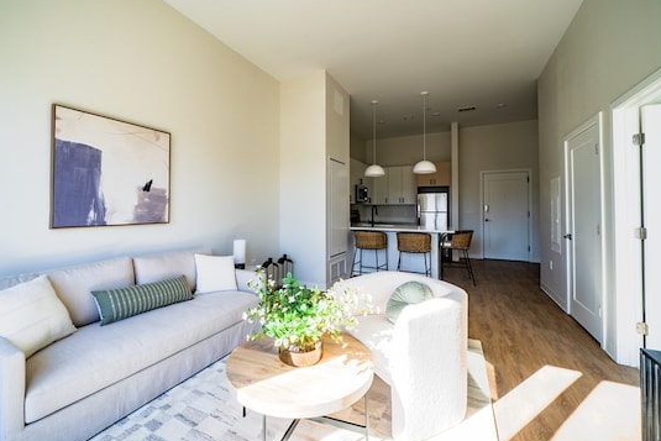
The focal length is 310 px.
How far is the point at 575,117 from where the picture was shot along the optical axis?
3.44m

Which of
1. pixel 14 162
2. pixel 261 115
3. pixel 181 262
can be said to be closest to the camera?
pixel 14 162

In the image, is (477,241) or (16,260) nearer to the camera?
(16,260)

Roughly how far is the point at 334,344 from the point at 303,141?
3512 millimetres

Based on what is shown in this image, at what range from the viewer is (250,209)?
13.7ft

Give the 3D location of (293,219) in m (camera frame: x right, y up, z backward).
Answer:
(-0.59, 0.02, -4.72)

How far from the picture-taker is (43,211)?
6.71ft

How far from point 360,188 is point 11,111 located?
656 cm

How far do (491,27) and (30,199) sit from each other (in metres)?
4.66

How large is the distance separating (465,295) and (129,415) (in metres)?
2.07

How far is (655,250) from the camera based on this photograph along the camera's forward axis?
8.32 feet

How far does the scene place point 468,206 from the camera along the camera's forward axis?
778cm

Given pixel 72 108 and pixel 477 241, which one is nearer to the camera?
pixel 72 108

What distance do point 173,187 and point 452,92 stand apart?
15.7 feet

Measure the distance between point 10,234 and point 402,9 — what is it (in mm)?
3842

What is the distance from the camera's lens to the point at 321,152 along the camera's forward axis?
14.8 ft

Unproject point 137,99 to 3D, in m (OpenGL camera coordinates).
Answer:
(-1.77, 1.11, -2.68)

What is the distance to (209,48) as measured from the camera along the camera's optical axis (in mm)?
3471

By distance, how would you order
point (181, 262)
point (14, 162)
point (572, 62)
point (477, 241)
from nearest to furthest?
point (14, 162) → point (181, 262) → point (572, 62) → point (477, 241)

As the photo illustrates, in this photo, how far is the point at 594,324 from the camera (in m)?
3.02

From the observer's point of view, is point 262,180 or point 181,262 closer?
point 181,262

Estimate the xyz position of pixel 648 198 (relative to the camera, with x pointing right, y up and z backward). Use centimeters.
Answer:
(244, 17, -255)

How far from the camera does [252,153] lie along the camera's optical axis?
422 centimetres
